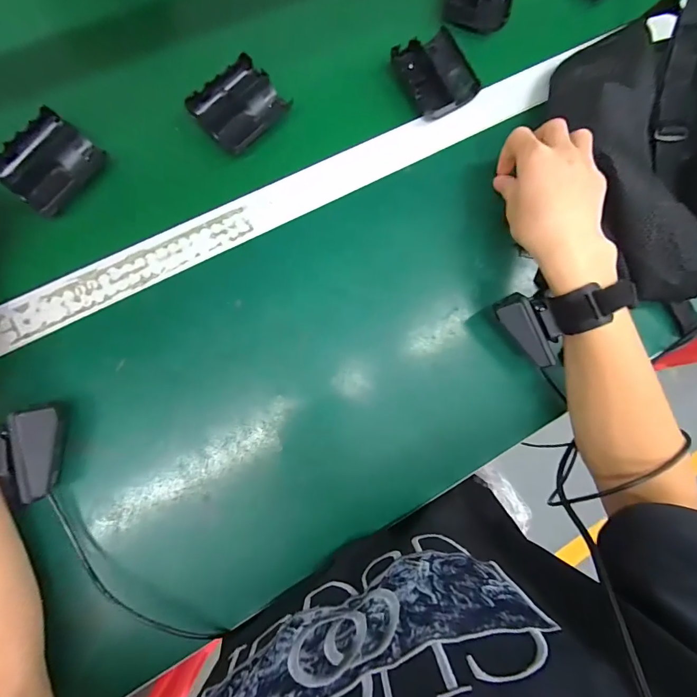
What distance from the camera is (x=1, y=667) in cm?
24.8

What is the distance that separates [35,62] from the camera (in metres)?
0.365

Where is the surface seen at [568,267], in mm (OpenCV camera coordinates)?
(176, -65, 306)

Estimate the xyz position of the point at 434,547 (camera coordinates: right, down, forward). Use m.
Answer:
(0.061, 0.141, 0.271)

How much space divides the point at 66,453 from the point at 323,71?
1.598 feet

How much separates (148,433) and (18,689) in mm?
180

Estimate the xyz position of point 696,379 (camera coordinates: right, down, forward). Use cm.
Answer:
(134.7, 12.2, 147.8)

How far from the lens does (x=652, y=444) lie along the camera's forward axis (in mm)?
297

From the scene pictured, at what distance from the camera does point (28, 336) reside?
0.331 metres

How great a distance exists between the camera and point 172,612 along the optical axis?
0.316 metres

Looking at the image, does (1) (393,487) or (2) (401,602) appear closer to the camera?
(2) (401,602)

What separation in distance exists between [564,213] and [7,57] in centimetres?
53.4

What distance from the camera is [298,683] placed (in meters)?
0.206

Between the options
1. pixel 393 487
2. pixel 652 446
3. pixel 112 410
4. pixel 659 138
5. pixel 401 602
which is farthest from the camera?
pixel 659 138

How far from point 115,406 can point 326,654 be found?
0.255m

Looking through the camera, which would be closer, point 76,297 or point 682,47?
point 76,297

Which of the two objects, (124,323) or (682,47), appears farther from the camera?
(682,47)

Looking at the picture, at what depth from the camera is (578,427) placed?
339 mm

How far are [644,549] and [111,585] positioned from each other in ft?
1.256

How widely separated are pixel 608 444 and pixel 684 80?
0.397 m

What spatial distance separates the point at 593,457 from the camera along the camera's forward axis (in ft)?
1.077

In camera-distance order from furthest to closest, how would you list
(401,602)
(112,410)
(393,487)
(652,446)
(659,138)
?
(659,138), (393,487), (112,410), (652,446), (401,602)

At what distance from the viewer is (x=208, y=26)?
0.385 meters
